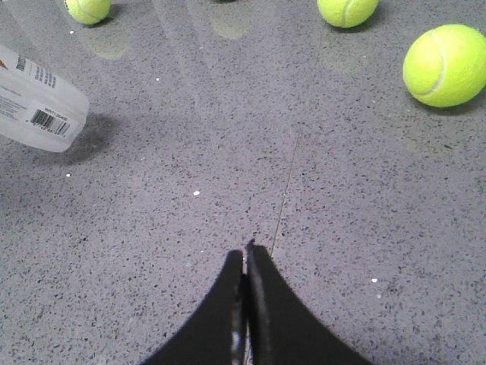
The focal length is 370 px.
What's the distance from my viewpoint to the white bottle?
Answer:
329 mm
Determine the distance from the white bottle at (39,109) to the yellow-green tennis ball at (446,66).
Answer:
339 mm
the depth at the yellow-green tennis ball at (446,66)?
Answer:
292 mm
